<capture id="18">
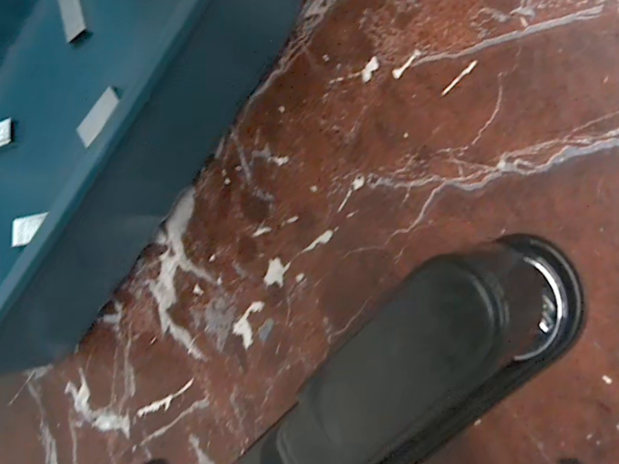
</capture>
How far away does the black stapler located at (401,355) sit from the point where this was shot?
The depth is 15.1 centimetres.
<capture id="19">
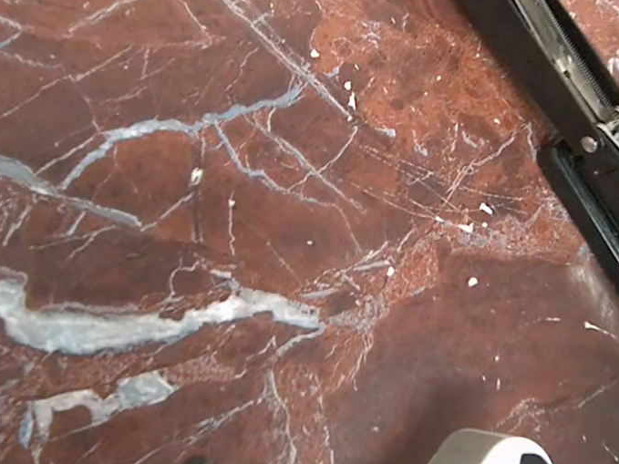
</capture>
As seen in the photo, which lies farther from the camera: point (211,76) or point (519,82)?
Point (519,82) is further.
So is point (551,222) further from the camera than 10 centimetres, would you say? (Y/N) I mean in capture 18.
Y.
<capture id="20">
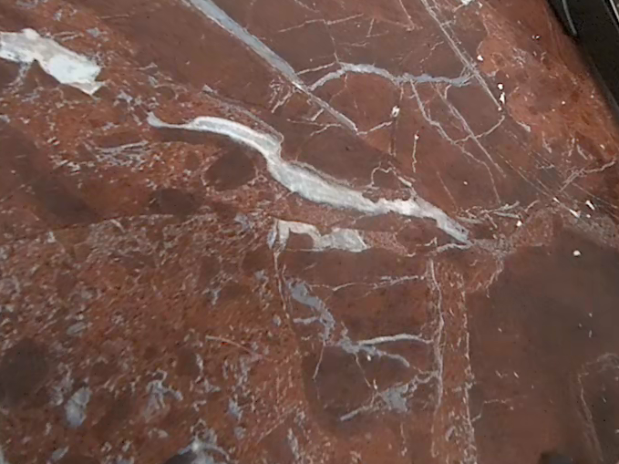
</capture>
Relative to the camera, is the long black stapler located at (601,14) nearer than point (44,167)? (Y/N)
N.
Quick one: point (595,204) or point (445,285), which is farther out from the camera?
It's point (595,204).
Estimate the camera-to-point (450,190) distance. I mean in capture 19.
Around 21.7 centimetres.
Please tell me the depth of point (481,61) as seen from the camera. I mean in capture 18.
Close to 20.3 centimetres.
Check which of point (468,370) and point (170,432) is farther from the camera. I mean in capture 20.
Probably point (468,370).
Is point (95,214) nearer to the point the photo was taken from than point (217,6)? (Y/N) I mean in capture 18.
N.
